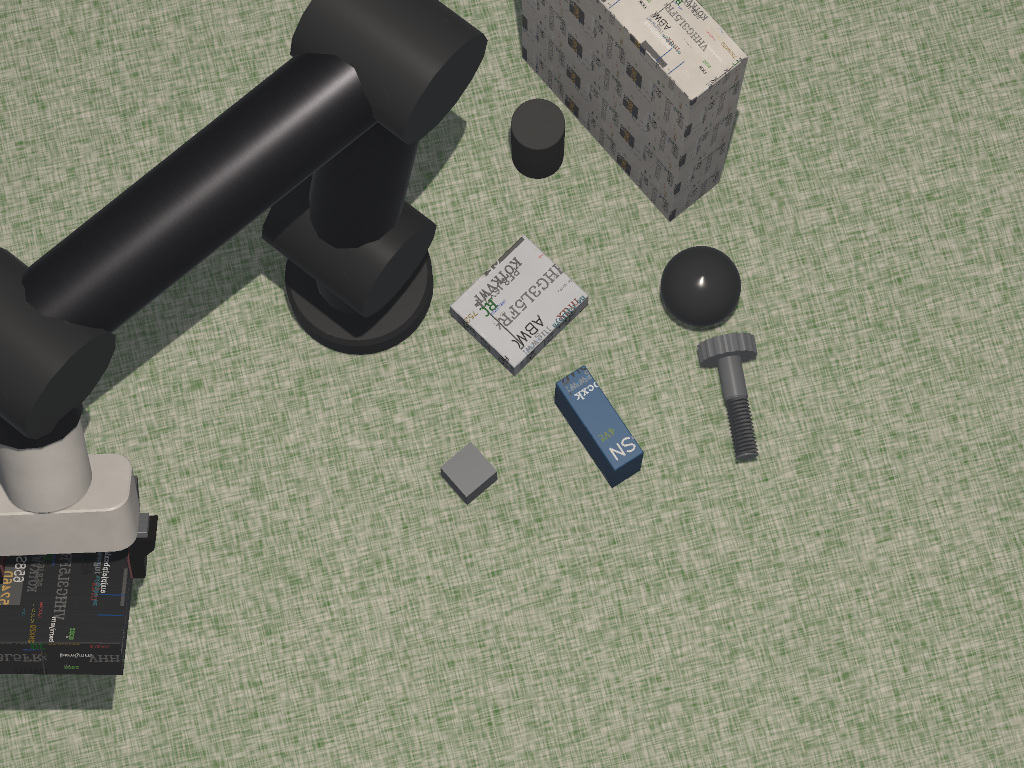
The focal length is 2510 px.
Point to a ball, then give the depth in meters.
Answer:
[700,286], 2.038 meters

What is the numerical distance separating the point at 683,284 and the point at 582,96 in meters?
0.18

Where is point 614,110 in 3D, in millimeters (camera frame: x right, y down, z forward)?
(83, -221, 2030)

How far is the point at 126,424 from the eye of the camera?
2078 millimetres

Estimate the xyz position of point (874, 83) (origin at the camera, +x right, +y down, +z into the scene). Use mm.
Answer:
(311, -258, 2151)

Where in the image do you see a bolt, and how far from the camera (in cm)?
(733,385), 205.0 cm

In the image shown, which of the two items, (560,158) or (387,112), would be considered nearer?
(387,112)

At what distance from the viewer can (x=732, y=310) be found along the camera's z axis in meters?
2.07

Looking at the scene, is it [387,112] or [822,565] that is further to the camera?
[822,565]

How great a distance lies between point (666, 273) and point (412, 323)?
213mm

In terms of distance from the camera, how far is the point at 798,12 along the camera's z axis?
85.34 inches

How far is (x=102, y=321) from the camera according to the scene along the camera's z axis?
1.73 meters

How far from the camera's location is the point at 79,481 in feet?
5.99

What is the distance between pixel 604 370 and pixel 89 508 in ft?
1.56

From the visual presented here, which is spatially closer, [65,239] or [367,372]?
[65,239]

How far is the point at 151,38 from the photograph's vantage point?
2164 millimetres

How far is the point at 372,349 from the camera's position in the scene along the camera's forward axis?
2076 mm

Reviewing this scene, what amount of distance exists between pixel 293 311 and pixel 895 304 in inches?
19.81

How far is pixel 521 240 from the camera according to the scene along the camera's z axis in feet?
6.84
